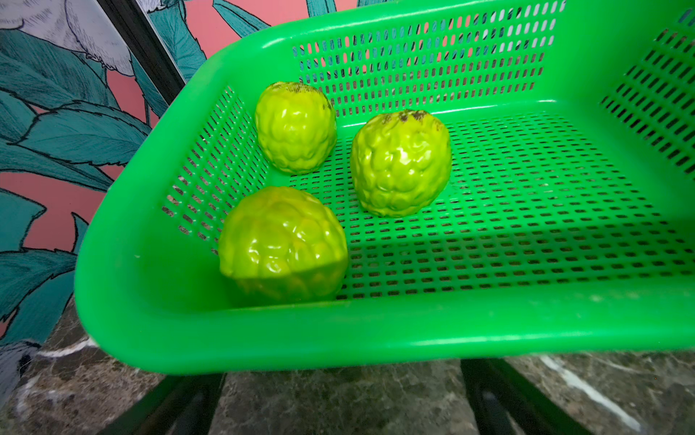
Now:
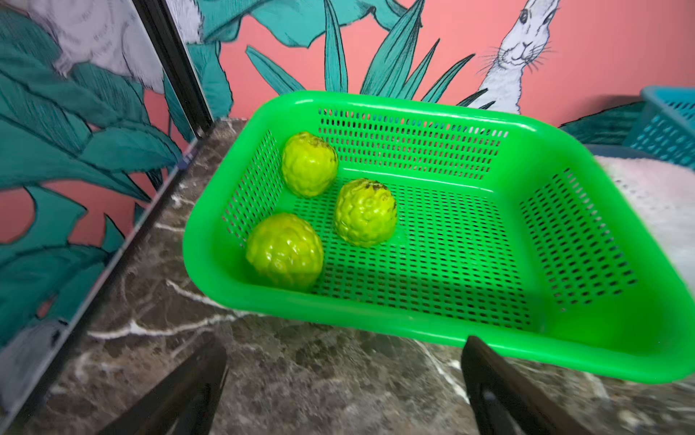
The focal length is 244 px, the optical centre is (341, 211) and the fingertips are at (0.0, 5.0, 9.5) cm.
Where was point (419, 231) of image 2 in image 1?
[470, 174]
